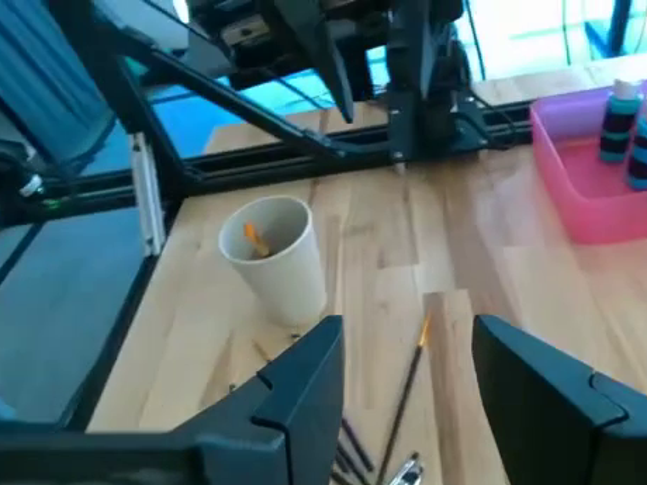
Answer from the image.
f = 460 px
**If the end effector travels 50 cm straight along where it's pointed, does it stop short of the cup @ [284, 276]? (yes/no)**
No.

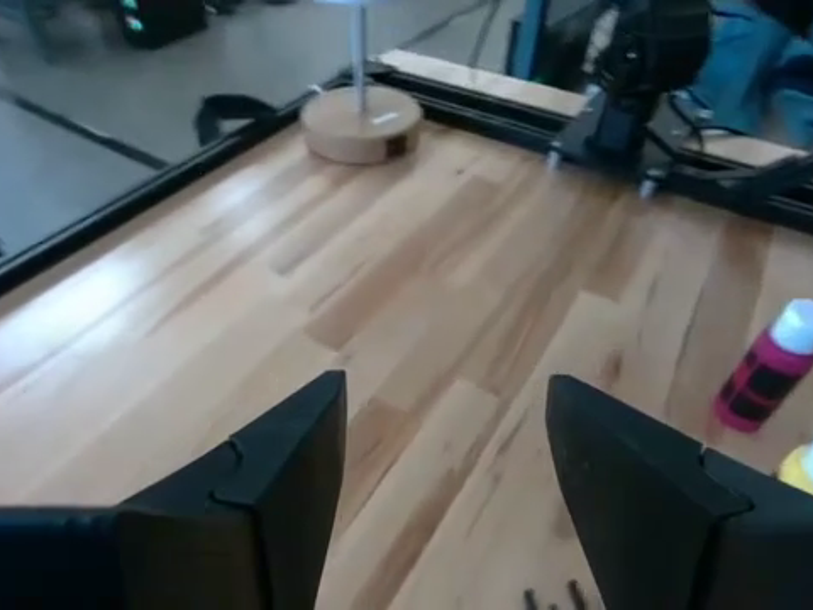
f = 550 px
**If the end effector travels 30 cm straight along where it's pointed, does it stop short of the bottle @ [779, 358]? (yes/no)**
No.

